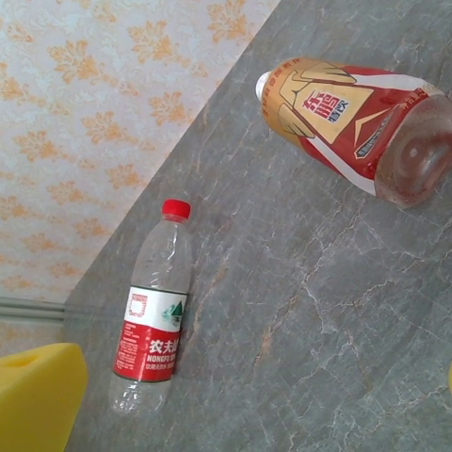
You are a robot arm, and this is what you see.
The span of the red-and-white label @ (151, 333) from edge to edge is 0.059 metres.
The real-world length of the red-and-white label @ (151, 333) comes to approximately 0.088 metres.
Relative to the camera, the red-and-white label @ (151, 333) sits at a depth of 0.367 metres.
